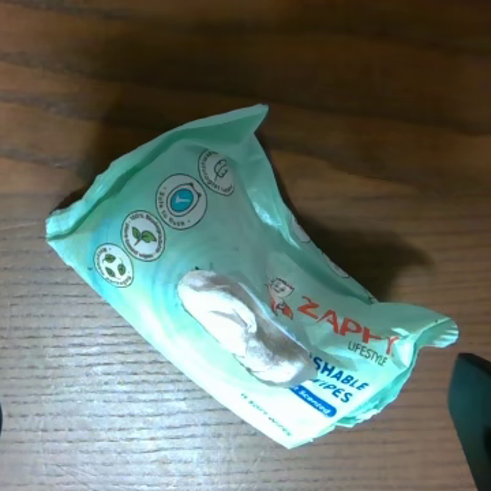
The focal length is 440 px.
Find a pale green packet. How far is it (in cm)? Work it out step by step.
Location: (182, 210)
Endpoints: (135, 149), (368, 417)
Apparent size = √((368 - 135)² + (417 - 149)²) = 355 px
True size ≈ 10.3 cm
Distance from the camera = focal length × true size / apparent size = 440 × 10.3 / 355 = 12.8 cm
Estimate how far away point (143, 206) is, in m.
0.119
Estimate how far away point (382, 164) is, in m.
0.153
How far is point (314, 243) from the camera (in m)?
0.152
